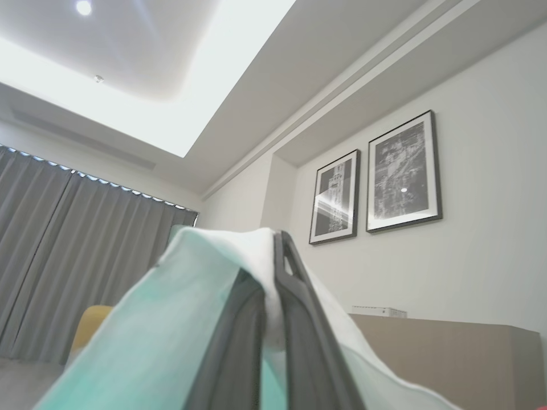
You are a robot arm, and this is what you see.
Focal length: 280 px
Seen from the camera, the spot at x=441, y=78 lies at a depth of 5.0 ft.
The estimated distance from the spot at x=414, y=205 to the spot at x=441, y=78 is 2.4 ft.
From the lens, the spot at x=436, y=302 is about 3.8 ft away.
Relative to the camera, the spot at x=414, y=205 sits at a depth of 4.5 ft.
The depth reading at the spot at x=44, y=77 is 7.9 ft.
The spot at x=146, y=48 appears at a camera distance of 6.7 ft.
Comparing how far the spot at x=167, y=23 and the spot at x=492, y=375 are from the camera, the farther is the spot at x=167, y=23.
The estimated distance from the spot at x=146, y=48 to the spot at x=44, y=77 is 3.9 ft.
